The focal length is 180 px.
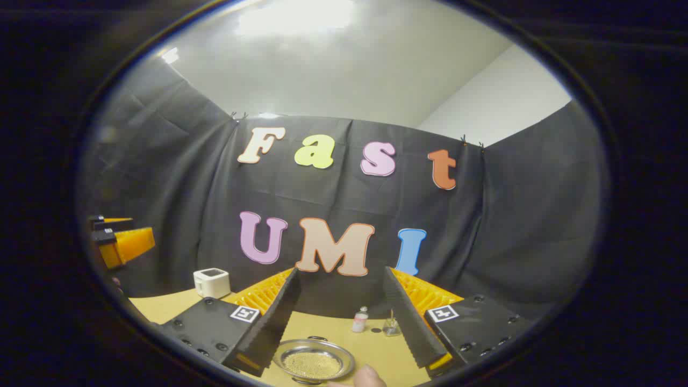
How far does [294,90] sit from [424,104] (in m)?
2.072

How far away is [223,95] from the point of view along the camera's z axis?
1546 millimetres

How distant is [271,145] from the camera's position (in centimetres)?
99.9

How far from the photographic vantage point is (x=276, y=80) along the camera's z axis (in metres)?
1.615

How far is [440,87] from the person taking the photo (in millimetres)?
1805

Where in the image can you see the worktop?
(161, 303)

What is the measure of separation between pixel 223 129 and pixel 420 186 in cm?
143.7

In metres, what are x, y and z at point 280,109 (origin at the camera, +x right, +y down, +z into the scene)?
(-0.995, -1.544, 2.211)

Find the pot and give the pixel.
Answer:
(313, 363)

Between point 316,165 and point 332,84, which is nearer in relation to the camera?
point 316,165

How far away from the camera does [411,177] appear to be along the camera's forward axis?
974 mm

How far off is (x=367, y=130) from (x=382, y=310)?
131.1 cm

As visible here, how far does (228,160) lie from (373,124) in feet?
3.441

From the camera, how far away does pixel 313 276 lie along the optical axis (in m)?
0.800

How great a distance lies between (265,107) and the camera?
6.828 feet

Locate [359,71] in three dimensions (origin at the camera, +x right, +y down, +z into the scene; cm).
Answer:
(18.9, -185.6, 167.2)

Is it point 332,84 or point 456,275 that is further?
point 332,84

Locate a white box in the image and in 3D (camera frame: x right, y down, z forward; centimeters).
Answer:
(212, 282), at (-62.9, 45.9, 53.5)

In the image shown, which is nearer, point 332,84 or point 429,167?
point 429,167

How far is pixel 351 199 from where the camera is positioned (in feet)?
2.999
